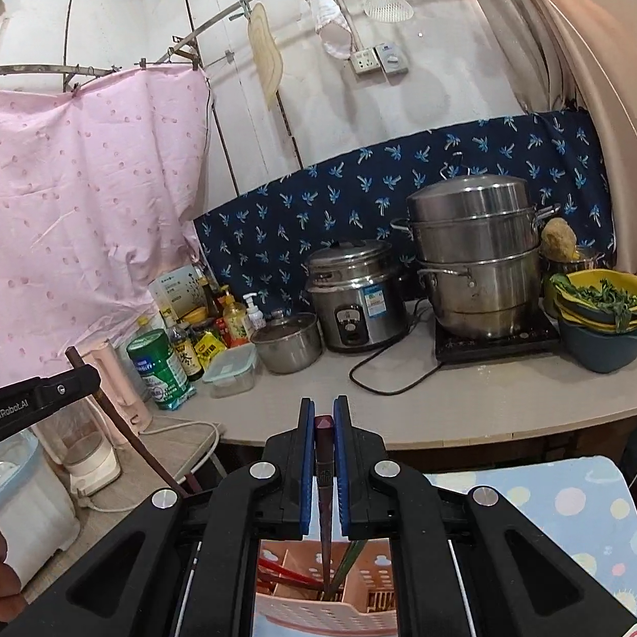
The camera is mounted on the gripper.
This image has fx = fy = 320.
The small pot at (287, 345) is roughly 17 centimetres across.
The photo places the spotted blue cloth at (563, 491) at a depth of 30 centimetres.
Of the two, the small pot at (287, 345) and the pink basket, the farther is the small pot.
